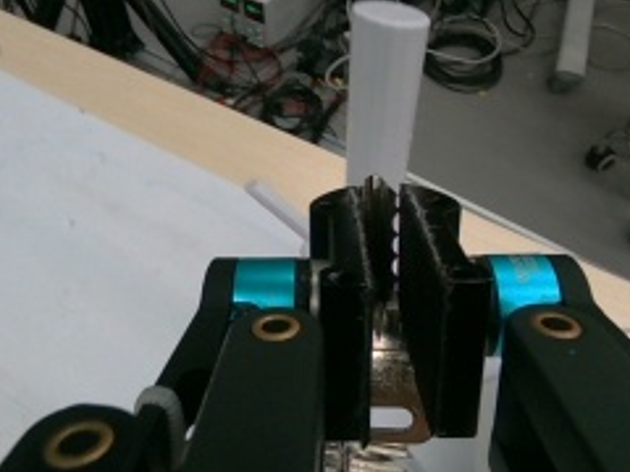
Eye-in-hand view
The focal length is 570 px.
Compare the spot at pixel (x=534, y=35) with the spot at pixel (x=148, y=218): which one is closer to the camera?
The spot at pixel (x=148, y=218), by the look of it.

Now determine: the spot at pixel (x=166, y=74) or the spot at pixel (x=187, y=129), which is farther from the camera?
The spot at pixel (x=166, y=74), by depth.

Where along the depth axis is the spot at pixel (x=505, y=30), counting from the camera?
Close to 1.66 m.

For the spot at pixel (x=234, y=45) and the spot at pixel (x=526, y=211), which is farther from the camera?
The spot at pixel (x=234, y=45) sits farther back.

